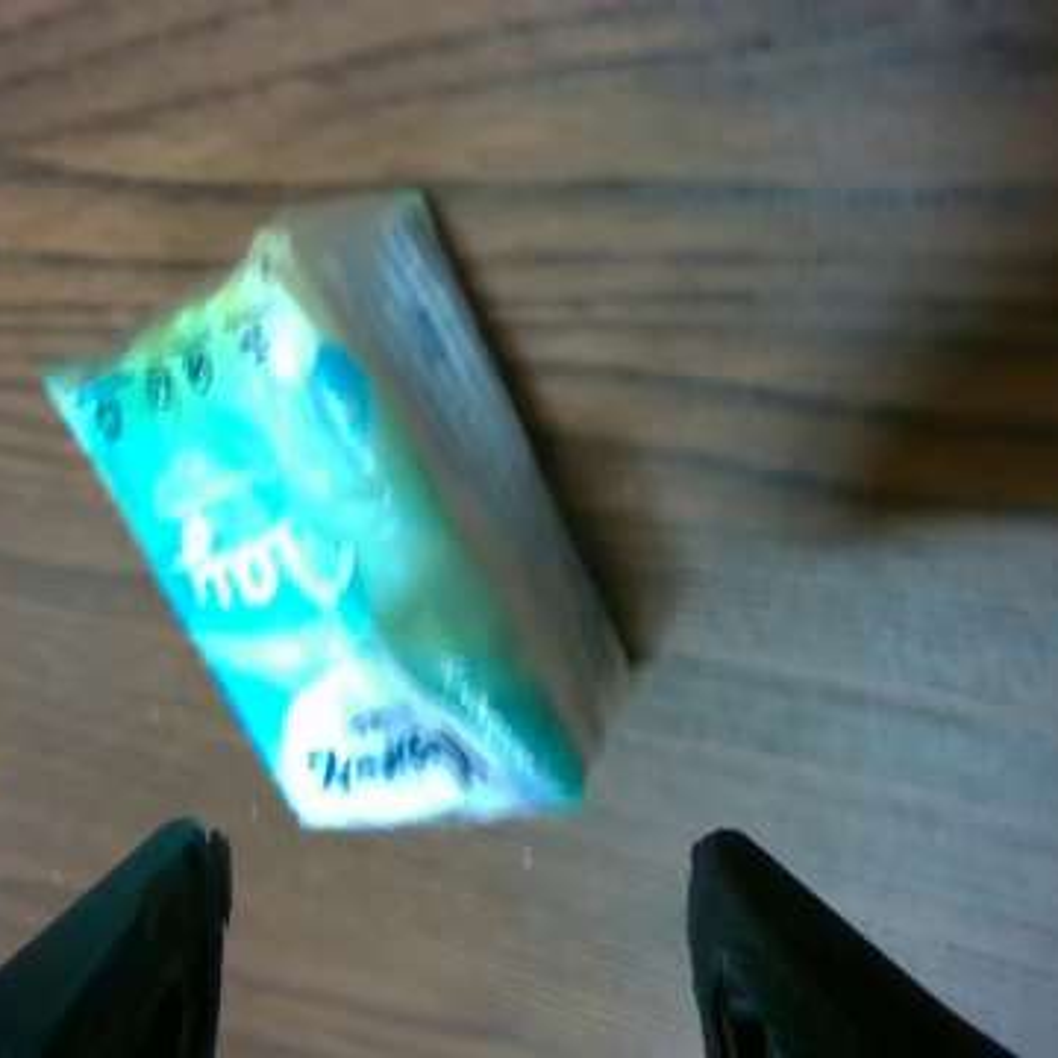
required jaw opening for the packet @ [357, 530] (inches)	1.9
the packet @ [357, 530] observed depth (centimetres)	10.4
